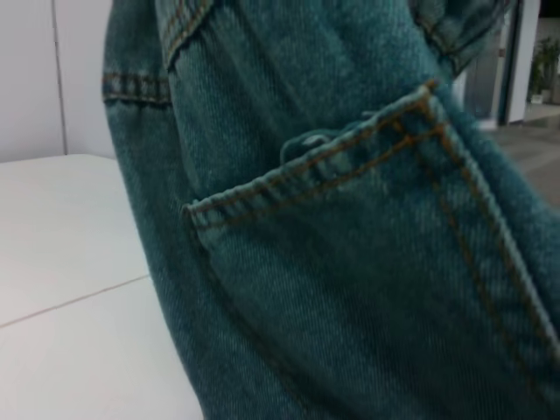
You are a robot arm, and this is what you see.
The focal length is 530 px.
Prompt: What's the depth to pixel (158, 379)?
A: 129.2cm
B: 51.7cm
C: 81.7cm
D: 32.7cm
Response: D: 32.7cm

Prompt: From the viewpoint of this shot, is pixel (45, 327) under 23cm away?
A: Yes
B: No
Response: B: No

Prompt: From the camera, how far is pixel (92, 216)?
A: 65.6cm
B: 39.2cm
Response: A: 65.6cm

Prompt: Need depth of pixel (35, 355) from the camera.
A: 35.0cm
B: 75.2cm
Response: A: 35.0cm

